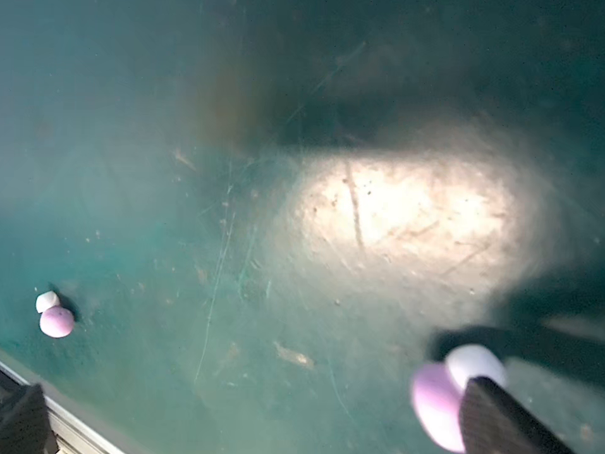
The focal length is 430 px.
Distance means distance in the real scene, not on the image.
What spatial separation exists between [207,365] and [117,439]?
0.471 feet

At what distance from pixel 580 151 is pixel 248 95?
0.253 feet

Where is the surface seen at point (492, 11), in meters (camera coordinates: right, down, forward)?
(0.036, -0.040, 0.085)

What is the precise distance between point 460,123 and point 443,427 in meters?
0.07

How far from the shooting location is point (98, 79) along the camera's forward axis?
145mm

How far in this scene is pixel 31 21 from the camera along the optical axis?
0.15 metres

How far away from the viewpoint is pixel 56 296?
239 mm

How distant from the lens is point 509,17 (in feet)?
0.28

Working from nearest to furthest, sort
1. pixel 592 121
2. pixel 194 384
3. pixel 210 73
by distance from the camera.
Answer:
pixel 592 121
pixel 210 73
pixel 194 384

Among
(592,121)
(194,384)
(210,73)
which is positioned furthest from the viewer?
(194,384)

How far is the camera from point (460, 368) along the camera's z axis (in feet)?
0.39

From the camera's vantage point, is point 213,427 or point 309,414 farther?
point 213,427

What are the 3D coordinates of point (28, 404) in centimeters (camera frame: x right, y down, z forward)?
(-5.9, 3.6, 8.9)

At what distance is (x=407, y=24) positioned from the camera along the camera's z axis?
0.304 ft

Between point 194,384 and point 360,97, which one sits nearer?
point 360,97

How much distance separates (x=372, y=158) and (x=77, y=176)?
0.450 ft

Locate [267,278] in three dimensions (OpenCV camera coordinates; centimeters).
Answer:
(-1.3, 1.5, 14.8)

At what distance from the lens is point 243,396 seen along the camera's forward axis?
18.4 cm

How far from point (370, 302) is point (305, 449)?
0.257 feet

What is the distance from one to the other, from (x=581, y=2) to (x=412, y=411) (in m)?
0.11

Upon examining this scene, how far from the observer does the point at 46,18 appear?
144mm

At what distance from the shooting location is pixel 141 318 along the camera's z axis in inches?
7.88

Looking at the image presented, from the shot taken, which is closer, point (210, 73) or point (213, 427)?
point (210, 73)
